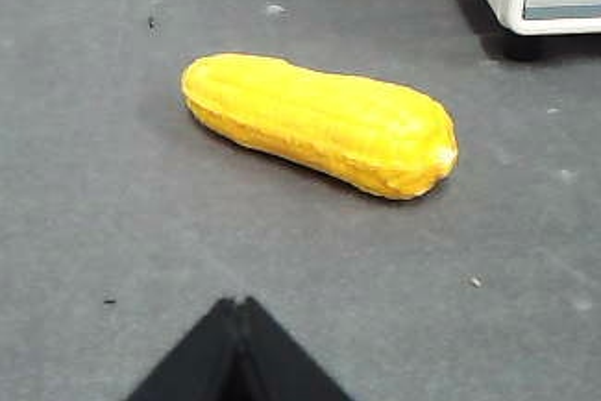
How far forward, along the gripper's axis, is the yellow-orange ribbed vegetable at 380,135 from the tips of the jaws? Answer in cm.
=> 20.4 cm or so.
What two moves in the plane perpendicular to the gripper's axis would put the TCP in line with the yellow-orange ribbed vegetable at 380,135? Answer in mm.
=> You'd move 55 mm right and 36 mm down.
